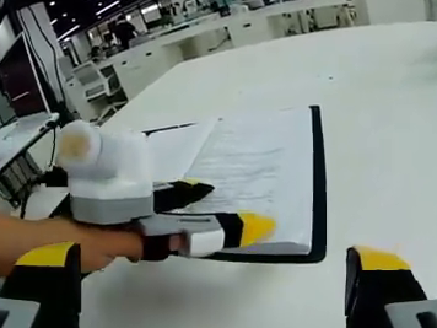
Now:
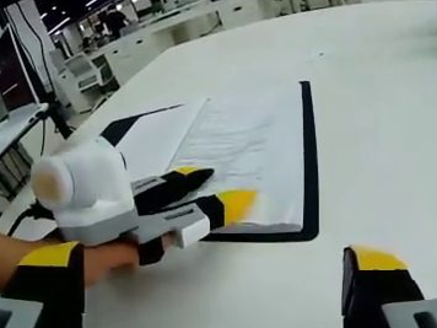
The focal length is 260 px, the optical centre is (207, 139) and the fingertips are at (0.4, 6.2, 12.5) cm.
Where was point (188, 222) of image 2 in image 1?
[200, 229]
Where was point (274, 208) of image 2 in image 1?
[285, 232]
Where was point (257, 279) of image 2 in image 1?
[268, 298]
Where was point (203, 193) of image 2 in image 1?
[217, 210]
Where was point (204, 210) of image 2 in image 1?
[221, 223]
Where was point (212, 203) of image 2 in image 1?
[230, 218]
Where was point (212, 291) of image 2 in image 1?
[224, 308]
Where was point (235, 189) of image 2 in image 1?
[247, 211]
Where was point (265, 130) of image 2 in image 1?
[276, 155]
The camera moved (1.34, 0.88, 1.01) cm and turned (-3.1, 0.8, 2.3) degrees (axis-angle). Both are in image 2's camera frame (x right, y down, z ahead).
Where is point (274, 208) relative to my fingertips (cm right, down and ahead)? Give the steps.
Match in image 1: (285, 232)
Lens distortion: too large to triangulate
Depth ≈ 23.6 cm
Right of the camera ≈ 6.3 cm
Down from the camera ≈ 6.6 cm
Offset = (right, down, depth) - fingertips = (6.3, 6.6, 23.6) - (0.4, 6.2, 12.5) = (5.9, 0.4, 11.1) cm
Between the fingers? no
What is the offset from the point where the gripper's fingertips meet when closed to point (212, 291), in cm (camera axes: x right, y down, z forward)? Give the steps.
Match in image 1: (224, 308)
Lens distortion: too large to triangulate
Depth ≈ 20.0 cm
Right of the camera ≈ 0.5 cm
Down from the camera ≈ 13.3 cm
Offset = (right, down, depth) - fingertips = (0.5, 13.3, 20.0) - (0.4, 6.2, 12.5) = (0.1, 7.1, 7.5) cm
Between the fingers? no
